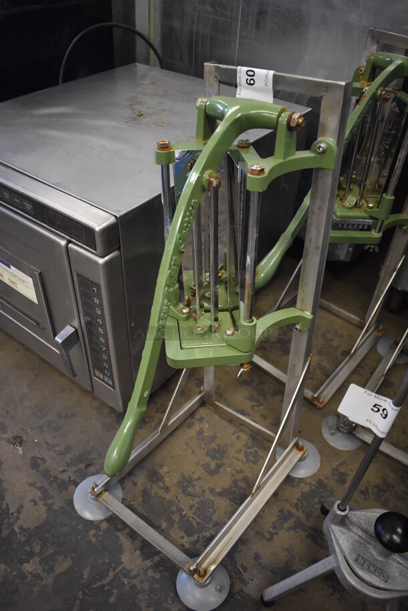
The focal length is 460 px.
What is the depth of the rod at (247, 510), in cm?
78.9
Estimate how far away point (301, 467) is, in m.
0.887
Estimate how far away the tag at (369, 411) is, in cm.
53.0
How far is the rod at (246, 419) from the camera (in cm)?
94.4
